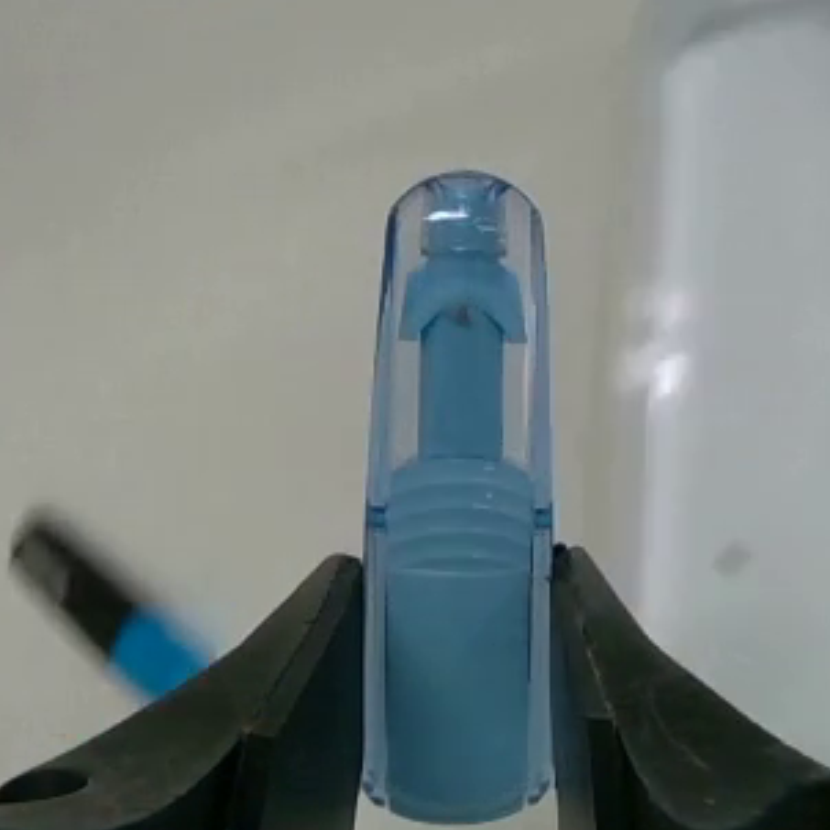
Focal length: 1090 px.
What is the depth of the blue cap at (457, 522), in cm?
14.5
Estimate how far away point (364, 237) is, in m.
0.39
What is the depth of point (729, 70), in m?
0.34
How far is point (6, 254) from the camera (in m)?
0.47
